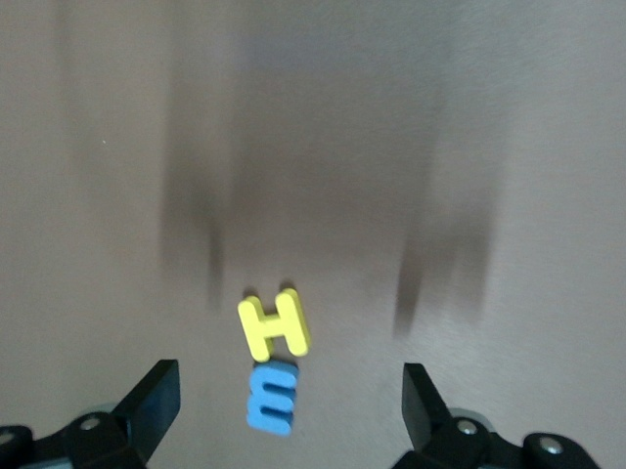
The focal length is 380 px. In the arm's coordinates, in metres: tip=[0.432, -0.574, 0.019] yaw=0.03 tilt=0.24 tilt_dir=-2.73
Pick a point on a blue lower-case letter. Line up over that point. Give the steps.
Blue lower-case letter: pixel (272, 378)
Spot straight below the gripper: (305, 356)
Offset right in the image ≈ -0.017 m
Offset up in the image ≈ -0.012 m
Image right, in the arm's axes = (cos(yaw), sin(yaw)) = (cos(0.03), sin(0.03)) = (1.000, 0.030)
Image up, in the arm's axes = (-sin(yaw), cos(yaw)) = (-0.030, 1.000)
Move = offset right * image right + offset up * image up = -0.017 * (1.000, 0.030) + (-0.012) * (-0.030, 1.000) = (-0.017, -0.013) m
Goal = tip + move = (0.432, -0.574) + (-0.017, -0.013) = (0.415, -0.587) m
Length of the move = sqrt((-0.017)^2 + (-0.013)^2) = 0.021 m
Lined up before the move (within 0.02 m)? 0.021 >= 0.02, so no
